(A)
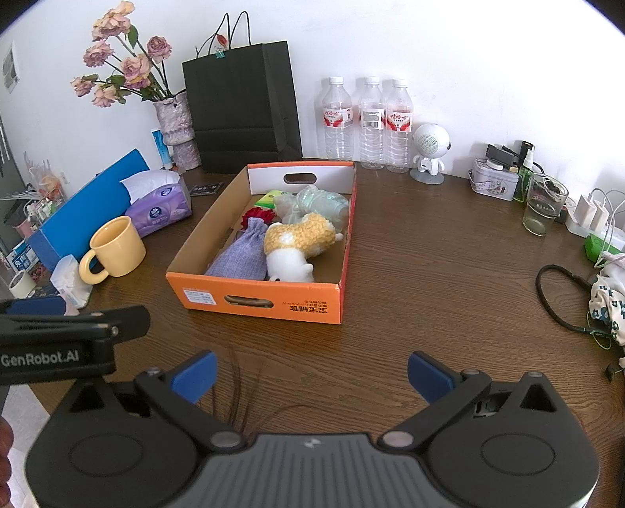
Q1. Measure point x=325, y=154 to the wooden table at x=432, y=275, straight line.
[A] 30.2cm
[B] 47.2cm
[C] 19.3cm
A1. [B]

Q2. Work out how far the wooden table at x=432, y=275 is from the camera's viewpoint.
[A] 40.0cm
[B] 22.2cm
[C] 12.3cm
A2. [A]

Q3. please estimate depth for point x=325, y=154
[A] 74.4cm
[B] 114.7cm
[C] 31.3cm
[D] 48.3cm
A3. [A]

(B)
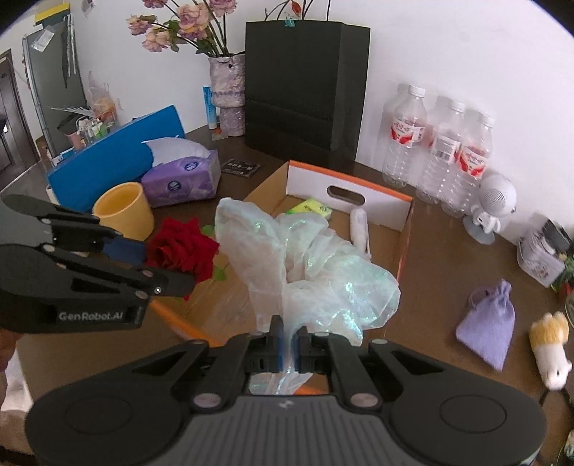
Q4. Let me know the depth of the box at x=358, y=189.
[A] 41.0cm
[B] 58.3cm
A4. [A]

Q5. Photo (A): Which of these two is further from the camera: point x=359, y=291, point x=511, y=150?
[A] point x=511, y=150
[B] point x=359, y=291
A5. [A]

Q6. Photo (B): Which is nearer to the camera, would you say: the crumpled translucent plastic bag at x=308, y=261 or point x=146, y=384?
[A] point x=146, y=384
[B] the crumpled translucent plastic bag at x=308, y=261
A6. [A]

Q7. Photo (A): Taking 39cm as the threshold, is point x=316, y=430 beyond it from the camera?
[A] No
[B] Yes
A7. [A]

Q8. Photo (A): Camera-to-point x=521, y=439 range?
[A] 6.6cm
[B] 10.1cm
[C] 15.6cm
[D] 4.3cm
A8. [D]

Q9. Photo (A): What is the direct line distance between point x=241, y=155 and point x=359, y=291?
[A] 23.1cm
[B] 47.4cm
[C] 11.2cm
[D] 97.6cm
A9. [B]

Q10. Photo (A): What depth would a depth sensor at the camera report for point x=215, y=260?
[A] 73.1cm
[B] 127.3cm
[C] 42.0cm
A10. [C]

